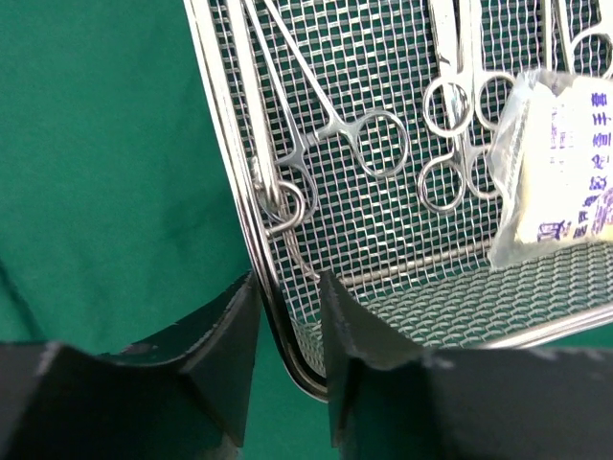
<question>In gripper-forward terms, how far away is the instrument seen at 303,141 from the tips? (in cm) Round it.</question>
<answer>around 6 cm</answer>
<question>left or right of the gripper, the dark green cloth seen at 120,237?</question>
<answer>left</answer>
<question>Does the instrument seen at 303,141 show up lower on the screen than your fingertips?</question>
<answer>no</answer>
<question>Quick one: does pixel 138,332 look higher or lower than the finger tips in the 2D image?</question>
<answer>lower</answer>
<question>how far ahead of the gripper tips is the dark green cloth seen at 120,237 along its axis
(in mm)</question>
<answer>around 26 mm</answer>
